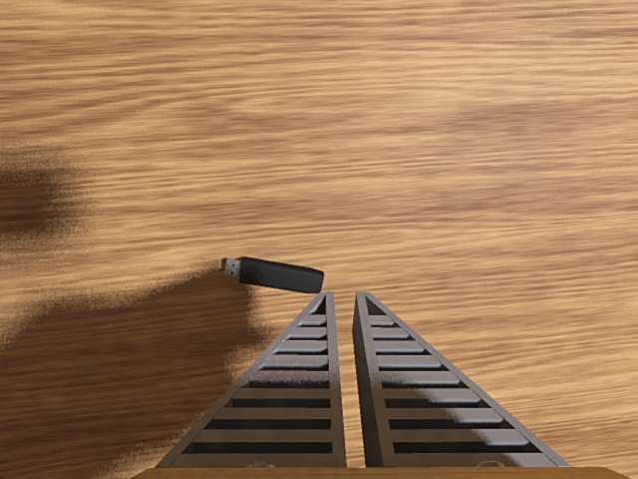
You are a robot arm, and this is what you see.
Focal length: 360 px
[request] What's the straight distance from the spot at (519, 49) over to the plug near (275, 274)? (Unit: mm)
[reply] approximately 147mm
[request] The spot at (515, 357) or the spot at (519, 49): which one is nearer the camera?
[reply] the spot at (519, 49)
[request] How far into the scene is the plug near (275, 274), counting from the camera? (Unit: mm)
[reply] approximately 166mm
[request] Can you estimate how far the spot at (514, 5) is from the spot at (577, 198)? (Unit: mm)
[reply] approximately 94mm
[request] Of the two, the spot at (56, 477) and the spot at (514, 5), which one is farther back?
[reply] the spot at (56, 477)
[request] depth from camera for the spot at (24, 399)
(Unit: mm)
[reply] approximately 177mm
